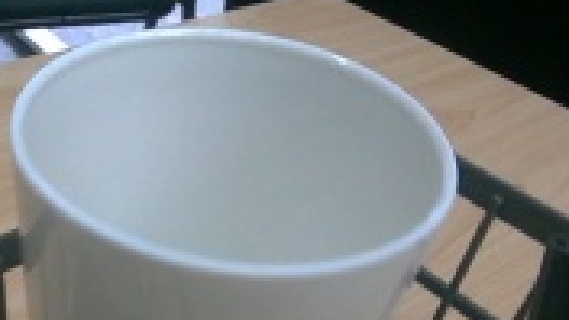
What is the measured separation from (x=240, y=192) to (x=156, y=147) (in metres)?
0.022

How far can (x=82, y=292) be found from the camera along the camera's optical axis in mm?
99

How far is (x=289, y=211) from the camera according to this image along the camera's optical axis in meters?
0.160

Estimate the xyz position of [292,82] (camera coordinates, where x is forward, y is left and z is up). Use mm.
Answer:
(152, -1, 16)

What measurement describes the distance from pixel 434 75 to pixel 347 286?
0.426 meters

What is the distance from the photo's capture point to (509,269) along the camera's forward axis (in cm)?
34.8

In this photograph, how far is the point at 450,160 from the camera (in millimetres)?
125

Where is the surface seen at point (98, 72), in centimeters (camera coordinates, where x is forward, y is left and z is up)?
(13.8, 3.7, 1.8)

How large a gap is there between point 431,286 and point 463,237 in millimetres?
134

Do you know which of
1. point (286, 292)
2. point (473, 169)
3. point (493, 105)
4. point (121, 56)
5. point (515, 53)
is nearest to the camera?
point (286, 292)

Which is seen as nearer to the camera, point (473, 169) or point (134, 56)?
point (134, 56)

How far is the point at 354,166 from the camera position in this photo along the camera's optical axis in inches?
5.82

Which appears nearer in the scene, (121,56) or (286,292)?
(286,292)

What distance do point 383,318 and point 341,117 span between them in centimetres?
4.8

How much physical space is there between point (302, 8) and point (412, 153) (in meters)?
0.455

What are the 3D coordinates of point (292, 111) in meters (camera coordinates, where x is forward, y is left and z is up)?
(0.154, -0.001, 0.010)

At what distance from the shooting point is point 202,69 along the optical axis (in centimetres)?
15.2

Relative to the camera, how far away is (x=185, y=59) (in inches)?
5.91

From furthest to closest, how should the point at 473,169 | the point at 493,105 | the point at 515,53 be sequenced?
the point at 515,53
the point at 493,105
the point at 473,169

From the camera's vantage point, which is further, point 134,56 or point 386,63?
point 386,63

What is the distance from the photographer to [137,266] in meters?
0.091

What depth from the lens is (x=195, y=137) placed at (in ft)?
0.518
